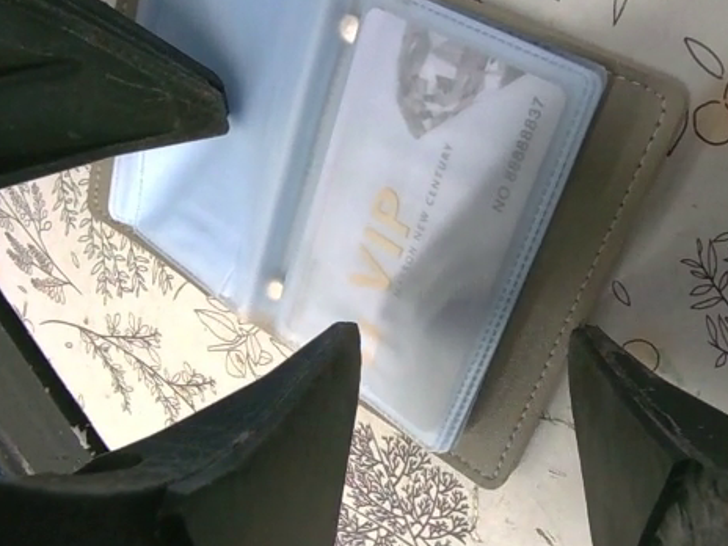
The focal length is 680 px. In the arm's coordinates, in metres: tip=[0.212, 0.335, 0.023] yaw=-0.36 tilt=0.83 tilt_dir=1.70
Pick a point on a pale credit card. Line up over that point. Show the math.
Pale credit card: pixel (440, 209)
Where the gripper would land: (486, 327)
Offset right in the picture ~ -0.011 m
Offset up in the picture ~ 0.027 m
Picture right, in the arm's axes = (cos(yaw), sin(yaw)) = (cos(-0.36), sin(-0.36)) = (0.936, -0.352)
Picture up, in the arm's axes = (-sin(yaw), cos(yaw)) = (0.352, 0.936)
Move = offset right * picture right + offset up * picture up = -0.011 * (0.936, -0.352) + 0.027 * (0.352, 0.936) = (-0.001, 0.029) m
Target = tip + move = (0.212, 0.335) + (-0.001, 0.029) = (0.211, 0.364) m
Length of the move = sqrt((-0.001)**2 + 0.029**2) = 0.029 m
Lined up before moving (within 0.02 m)? 0.029 >= 0.02, so no
